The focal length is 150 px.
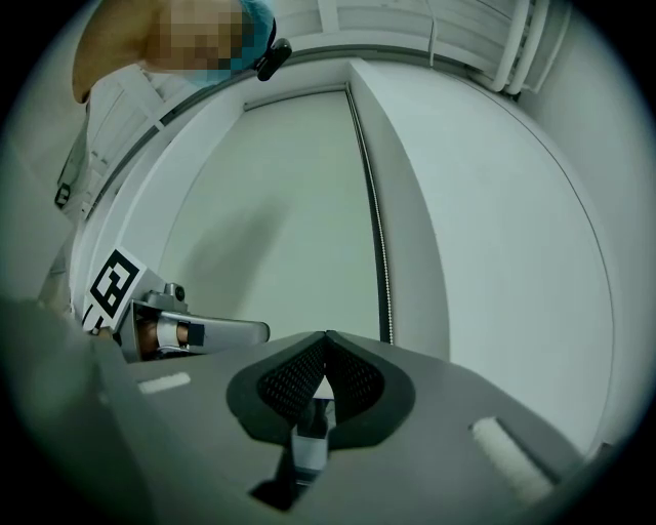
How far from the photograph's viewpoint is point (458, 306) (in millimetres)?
125

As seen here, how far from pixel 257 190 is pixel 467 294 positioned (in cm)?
59.2

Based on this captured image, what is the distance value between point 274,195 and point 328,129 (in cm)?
41.4

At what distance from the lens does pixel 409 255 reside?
246mm

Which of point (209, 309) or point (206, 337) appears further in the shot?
point (209, 309)

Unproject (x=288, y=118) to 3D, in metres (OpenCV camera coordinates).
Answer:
(-0.217, -0.748, 0.643)

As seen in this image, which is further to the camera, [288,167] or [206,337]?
[288,167]

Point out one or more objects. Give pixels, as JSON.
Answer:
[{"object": "chain", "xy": [383, 255]}]

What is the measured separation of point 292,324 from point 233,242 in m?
0.301

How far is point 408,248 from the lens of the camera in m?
0.250

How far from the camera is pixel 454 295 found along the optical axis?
12.8 centimetres

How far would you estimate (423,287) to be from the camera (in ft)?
0.637

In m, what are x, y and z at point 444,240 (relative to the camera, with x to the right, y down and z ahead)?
(0.126, -0.021, 0.148)

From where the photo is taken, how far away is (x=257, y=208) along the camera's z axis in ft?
1.491

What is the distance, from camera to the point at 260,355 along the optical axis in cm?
6.9

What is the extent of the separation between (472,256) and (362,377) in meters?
0.169

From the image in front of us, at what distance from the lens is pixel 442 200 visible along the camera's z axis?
163 mm

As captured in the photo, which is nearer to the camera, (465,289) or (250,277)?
(465,289)
